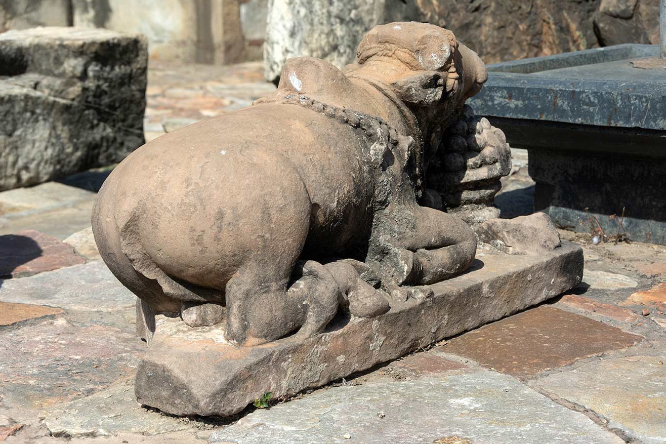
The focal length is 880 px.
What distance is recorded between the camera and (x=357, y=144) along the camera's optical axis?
306 centimetres

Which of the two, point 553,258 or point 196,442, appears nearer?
point 196,442

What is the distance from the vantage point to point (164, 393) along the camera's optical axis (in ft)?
8.45

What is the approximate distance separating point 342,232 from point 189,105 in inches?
251

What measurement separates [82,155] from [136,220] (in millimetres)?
3809

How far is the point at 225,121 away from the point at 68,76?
3585mm

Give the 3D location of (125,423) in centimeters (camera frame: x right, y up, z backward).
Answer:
(-61, -59, -259)

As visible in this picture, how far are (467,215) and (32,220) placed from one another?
2.92 meters

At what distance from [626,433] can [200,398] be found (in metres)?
1.21

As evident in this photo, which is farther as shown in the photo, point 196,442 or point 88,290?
point 88,290

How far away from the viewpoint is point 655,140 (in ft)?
13.6

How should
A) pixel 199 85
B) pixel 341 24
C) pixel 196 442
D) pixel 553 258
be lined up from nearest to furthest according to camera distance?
1. pixel 196 442
2. pixel 553 258
3. pixel 341 24
4. pixel 199 85

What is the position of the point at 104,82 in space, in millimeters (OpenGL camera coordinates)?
(-1634, 999, -6303)

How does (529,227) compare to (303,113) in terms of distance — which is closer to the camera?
(303,113)

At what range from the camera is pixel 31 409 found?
8.87 feet

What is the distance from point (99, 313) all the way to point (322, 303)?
130 cm

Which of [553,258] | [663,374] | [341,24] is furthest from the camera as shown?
[341,24]

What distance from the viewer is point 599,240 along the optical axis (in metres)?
4.58

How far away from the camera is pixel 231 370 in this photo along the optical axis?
8.35ft

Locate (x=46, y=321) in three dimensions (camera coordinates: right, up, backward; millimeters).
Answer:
(-1138, -394, -3511)

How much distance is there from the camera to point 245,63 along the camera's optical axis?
11.8 metres

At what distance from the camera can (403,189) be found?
3222 mm

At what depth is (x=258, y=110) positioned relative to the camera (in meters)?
3.05
